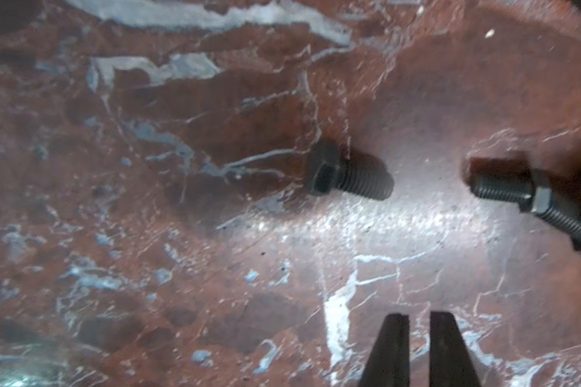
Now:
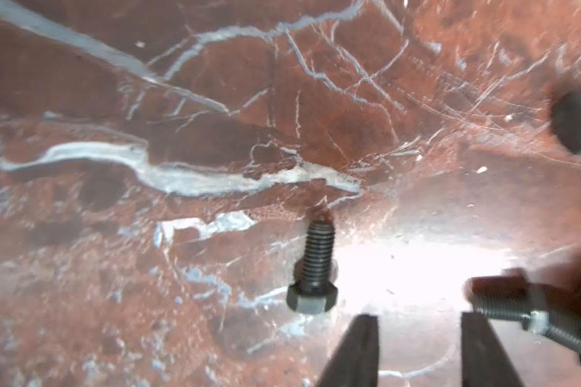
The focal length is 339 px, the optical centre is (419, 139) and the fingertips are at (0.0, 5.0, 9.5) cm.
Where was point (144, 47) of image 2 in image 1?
out of view
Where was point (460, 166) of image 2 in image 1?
[465, 26]
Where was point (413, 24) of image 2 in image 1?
out of view
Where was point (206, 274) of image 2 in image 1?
[160, 131]
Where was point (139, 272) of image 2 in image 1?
[70, 122]
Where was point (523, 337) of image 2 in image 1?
[520, 224]
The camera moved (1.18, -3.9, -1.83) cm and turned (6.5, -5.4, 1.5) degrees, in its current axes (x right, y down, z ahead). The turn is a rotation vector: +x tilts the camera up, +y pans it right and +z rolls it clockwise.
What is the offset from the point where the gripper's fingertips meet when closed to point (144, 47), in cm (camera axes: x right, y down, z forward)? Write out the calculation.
Match in image 1: out of view, so can't triangulate
Estimated depth ≈ 12.4 cm
Right of the camera ≈ -10.1 cm
Down from the camera ≈ -3.2 cm
From the fingertips = (right, down, depth) - fingertips = (-10.1, -3.2, 12.4) - (0.0, 5.0, 9.5) = (-10.1, -8.2, 2.9) cm
Is that point where the fingertips would close? no
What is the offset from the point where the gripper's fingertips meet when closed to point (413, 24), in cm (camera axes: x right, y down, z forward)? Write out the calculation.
Match in image 1: out of view, so can't triangulate
Estimated depth ≈ 14.2 cm
Right of the camera ≈ -0.2 cm
Down from the camera ≈ -4.5 cm
From the fingertips = (right, down, depth) - fingertips = (-0.2, -4.5, 14.2) - (0.0, 5.0, 9.5) = (-0.2, -9.5, 4.7) cm
Is that point where the fingertips would close? no
